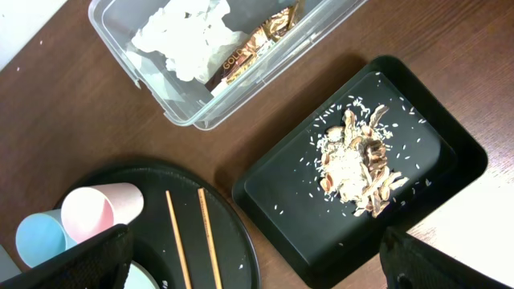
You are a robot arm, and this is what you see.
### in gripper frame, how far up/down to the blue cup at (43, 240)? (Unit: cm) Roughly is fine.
The gripper's vertical error to the blue cup at (43, 240), expressed in its own frame, is 19 centimeters down.

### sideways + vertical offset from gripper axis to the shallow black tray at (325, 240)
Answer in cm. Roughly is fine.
Move the gripper 10 centimeters right and 21 centimeters down.

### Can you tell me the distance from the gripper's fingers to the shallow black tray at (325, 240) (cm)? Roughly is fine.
Close to 31 centimeters.

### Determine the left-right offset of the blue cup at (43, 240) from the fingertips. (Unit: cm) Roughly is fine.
From here, 28 centimeters left.

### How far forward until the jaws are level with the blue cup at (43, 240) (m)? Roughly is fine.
Roughly 0.18 meters.

